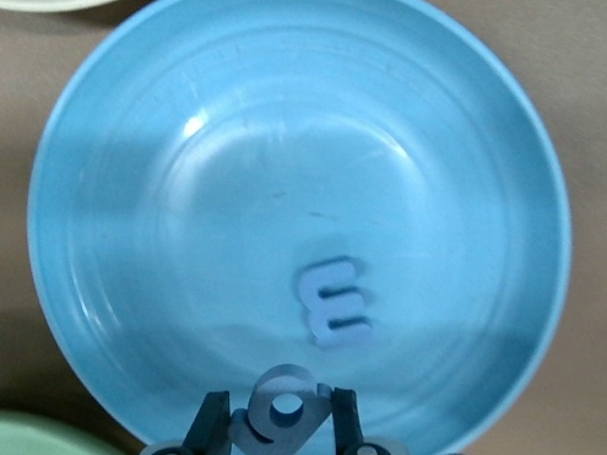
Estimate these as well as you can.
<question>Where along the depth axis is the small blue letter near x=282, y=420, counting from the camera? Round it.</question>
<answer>6 inches</answer>
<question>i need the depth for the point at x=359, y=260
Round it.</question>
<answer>8 inches</answer>
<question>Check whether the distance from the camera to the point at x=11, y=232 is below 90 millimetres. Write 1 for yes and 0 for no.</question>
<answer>0</answer>
